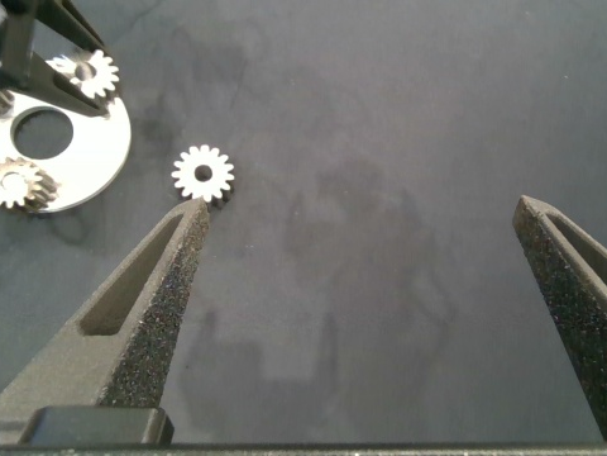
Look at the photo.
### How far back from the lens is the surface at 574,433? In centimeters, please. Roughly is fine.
~37 centimetres

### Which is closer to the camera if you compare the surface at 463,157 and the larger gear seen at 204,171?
the larger gear seen at 204,171

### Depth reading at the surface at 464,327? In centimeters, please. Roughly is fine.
~38 centimetres

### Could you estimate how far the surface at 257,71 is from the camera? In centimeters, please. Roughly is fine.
~41 centimetres

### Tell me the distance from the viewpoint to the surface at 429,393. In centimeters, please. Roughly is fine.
~36 centimetres

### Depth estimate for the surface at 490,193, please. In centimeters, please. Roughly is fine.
~42 centimetres

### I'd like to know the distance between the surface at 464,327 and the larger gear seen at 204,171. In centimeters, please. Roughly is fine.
~28 centimetres

